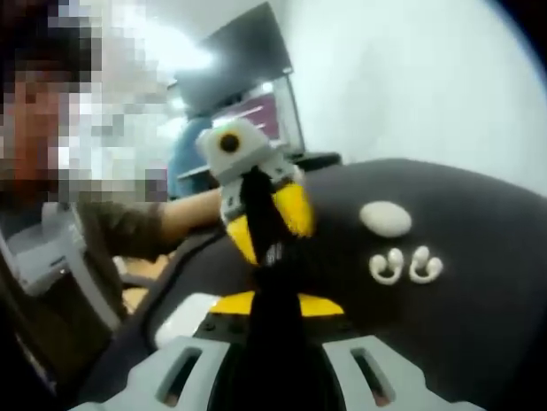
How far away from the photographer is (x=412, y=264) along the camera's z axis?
0.106 meters

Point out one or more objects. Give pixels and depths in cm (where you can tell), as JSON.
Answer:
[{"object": "monitor", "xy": [250, 65], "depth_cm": 57.0}, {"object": "dark tabletop", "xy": [471, 225]}, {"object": "oval white case", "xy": [384, 218], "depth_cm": 16.0}]

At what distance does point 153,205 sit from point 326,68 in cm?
124.1

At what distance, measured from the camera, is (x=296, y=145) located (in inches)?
87.54

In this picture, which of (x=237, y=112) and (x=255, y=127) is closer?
(x=255, y=127)

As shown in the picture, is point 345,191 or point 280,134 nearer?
point 345,191

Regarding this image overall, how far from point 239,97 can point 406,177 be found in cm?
74.7

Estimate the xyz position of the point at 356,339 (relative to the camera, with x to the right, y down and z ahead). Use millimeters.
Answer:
(32, 52, 54)

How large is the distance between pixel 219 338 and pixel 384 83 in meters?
0.881

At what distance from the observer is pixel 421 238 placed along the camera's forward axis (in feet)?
0.467

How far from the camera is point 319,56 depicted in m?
0.953

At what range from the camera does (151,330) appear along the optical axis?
105mm

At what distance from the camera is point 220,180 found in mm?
224

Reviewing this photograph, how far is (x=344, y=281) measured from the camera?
129 mm

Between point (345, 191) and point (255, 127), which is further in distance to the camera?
point (345, 191)

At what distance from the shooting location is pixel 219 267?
190 mm

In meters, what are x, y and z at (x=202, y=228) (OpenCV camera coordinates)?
(-0.132, 0.043, 0.329)

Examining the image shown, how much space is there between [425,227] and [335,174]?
39.8cm
